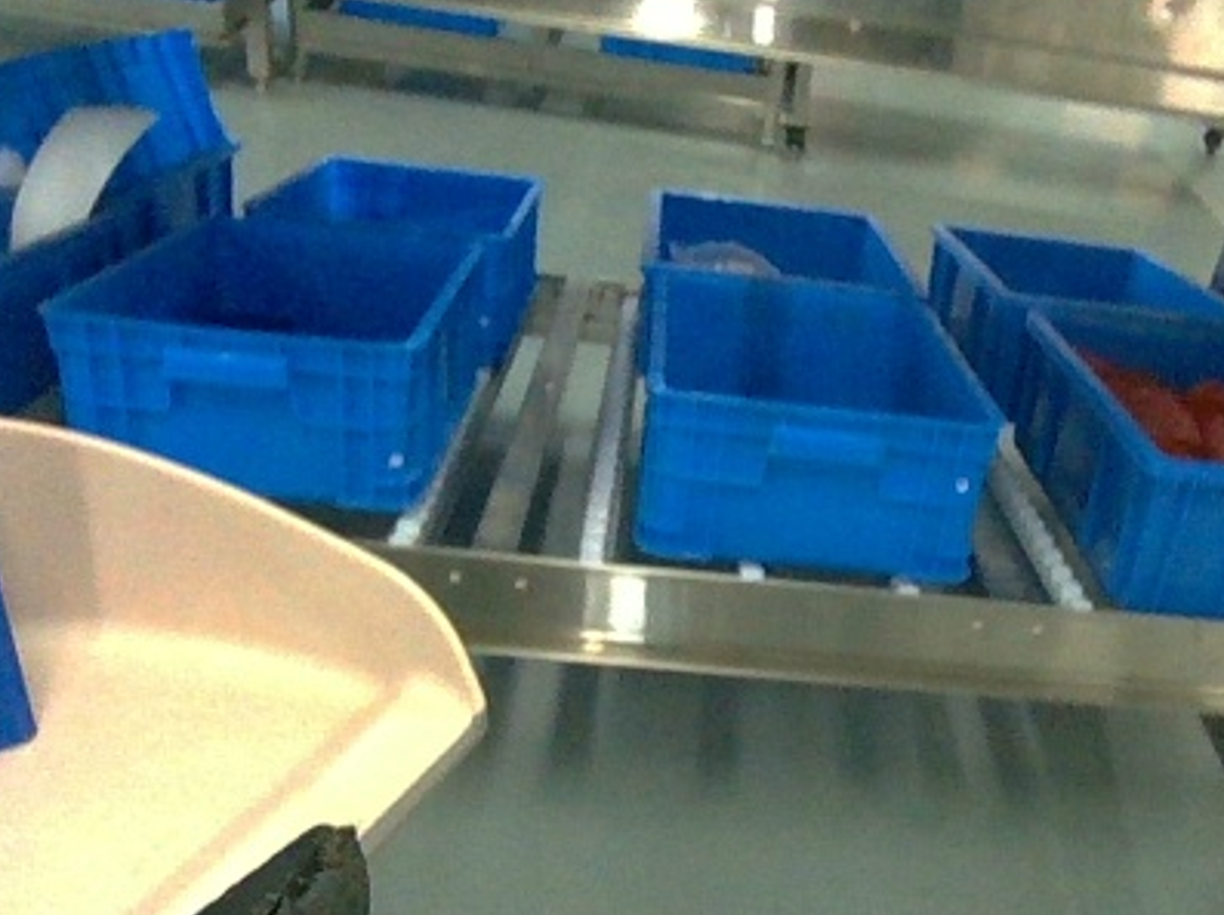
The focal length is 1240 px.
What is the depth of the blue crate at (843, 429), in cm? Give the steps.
Physical size ≈ 31.0 cm
Endpoints: (645, 411), (995, 443)
Size in the image = √((995 - 645)² + (443 - 411)²) = 351 px
Distance from the camera = focal length · physical size / size in the image = 1240 · 31.0 / 351 = 109.5 cm
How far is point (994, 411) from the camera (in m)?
1.166
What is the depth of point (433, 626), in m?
0.299
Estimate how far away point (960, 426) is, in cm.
108.7
